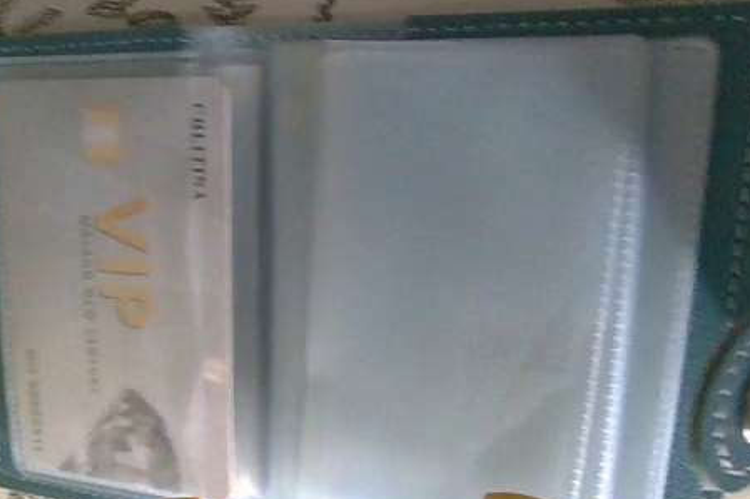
### How far is the teal card holder from where the picture was taken, in inches?
roughly 4.4 inches

### Roughly how long would you say the pale credit card is, in inches?
roughly 3.5 inches

